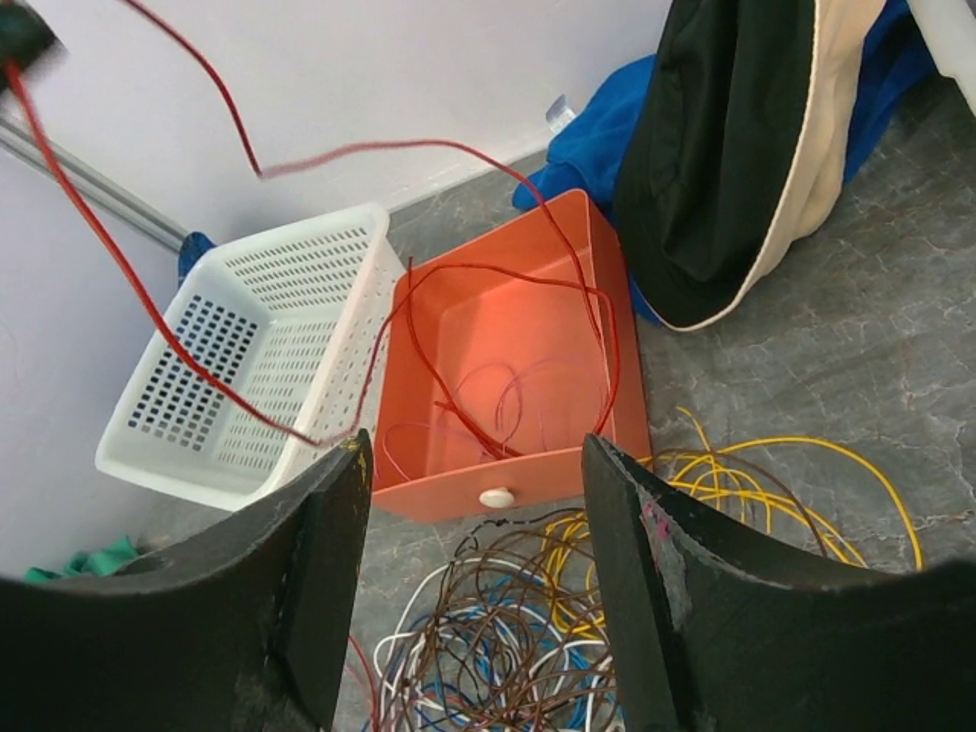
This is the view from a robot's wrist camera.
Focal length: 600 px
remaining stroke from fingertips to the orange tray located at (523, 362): 21.7 centimeters
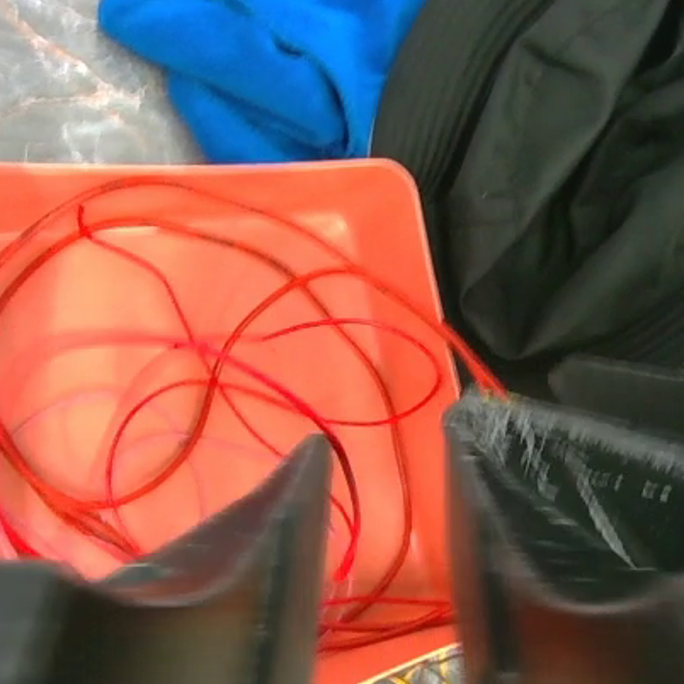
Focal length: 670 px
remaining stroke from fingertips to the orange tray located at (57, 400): 7.1 centimeters
